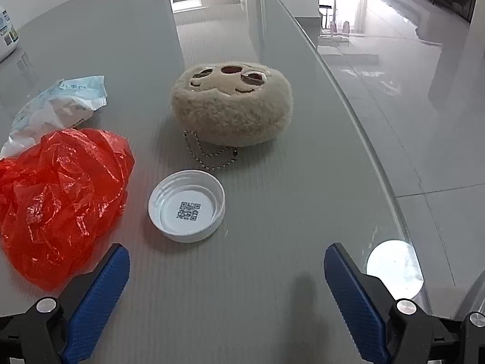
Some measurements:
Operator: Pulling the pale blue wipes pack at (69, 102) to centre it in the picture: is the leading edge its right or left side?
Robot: right
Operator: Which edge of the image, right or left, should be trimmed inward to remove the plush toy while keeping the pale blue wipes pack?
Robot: right
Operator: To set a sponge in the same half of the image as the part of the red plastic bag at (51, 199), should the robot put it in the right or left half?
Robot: left
